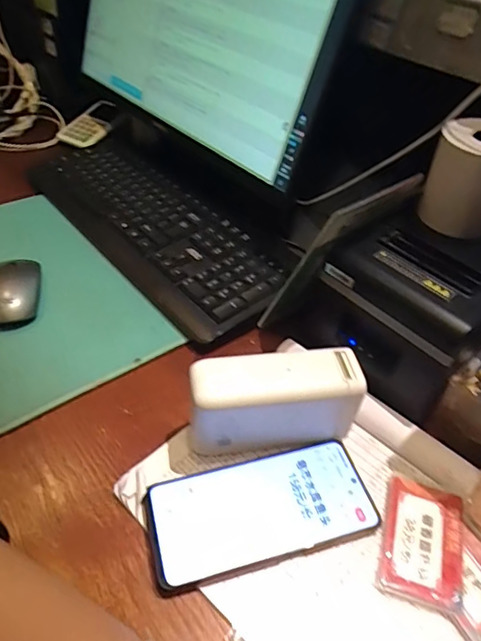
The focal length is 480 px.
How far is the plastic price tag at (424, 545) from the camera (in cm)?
34.9
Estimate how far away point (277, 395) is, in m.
0.364
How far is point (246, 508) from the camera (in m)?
0.357
